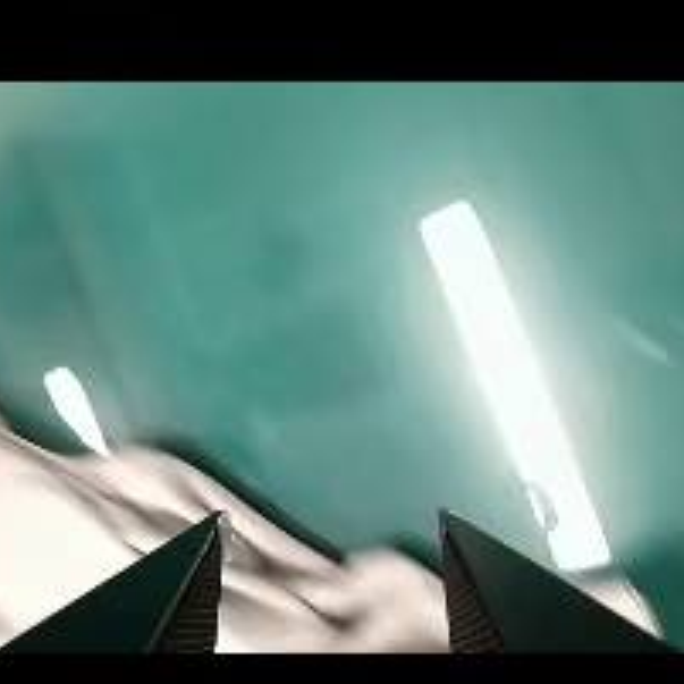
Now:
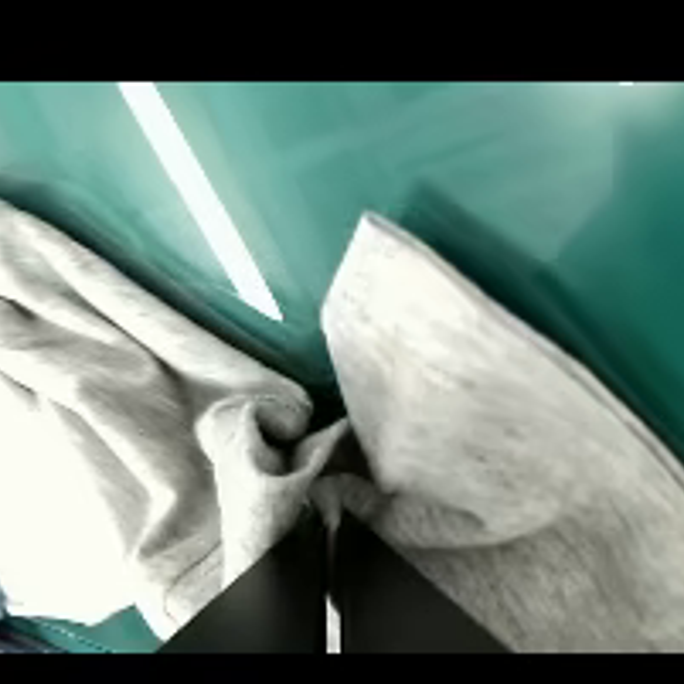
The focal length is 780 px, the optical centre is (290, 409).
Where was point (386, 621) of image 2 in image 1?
on the gripper
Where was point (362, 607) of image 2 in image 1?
on the gripper
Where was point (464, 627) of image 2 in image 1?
on the gripper
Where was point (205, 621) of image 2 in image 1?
on the gripper
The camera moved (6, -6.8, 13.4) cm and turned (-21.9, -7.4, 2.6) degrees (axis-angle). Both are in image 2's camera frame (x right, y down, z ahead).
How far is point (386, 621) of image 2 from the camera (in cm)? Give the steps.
Match in image 1: it moves with the camera, so can't triangulate
Depth by eye ≈ 11.4 cm
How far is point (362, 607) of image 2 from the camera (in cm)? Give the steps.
Match in image 1: it moves with the camera, so can't triangulate
Depth by eye ≈ 12.2 cm
